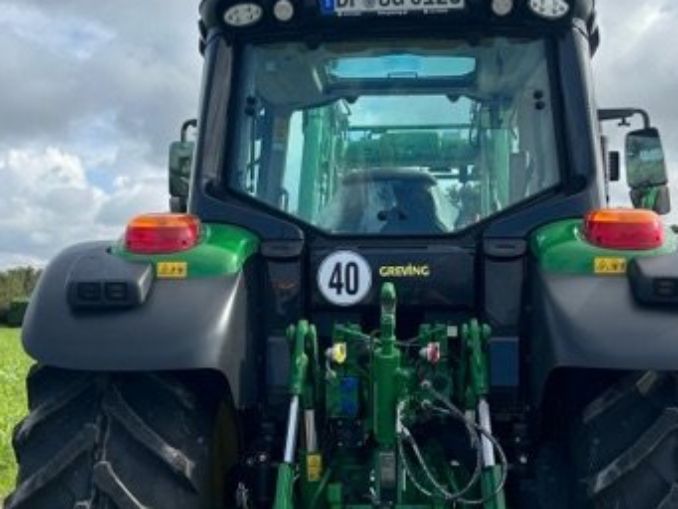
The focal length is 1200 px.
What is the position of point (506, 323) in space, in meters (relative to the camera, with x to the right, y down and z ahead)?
(0.60, 0.25, 4.26)

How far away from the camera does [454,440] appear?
14.0 feet

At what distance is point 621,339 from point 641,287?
19cm

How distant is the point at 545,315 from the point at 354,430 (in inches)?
30.5

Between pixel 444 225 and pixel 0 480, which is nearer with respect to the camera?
pixel 444 225

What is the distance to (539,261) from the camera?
4040 mm

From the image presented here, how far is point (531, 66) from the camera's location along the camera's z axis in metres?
4.62

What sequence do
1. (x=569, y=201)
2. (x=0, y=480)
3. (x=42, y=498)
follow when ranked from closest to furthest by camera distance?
1. (x=42, y=498)
2. (x=569, y=201)
3. (x=0, y=480)

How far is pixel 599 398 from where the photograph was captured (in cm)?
378

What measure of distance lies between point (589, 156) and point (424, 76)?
0.72m

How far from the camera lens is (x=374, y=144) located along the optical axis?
15.7ft

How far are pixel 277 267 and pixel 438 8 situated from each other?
43.8 inches

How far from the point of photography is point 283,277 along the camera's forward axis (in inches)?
173

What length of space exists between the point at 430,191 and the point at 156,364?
139 centimetres

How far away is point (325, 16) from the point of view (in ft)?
14.8

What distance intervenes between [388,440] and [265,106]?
152 cm

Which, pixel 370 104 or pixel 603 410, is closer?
pixel 603 410

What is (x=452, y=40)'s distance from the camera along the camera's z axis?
182 inches

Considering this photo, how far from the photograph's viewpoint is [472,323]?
412cm

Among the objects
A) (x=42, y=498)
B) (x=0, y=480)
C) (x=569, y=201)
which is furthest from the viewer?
(x=0, y=480)

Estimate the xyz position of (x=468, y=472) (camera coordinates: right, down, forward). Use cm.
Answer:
(46, 77, 422)

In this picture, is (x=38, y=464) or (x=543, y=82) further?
(x=543, y=82)

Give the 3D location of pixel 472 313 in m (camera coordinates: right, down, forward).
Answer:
(0.49, 0.21, 4.35)
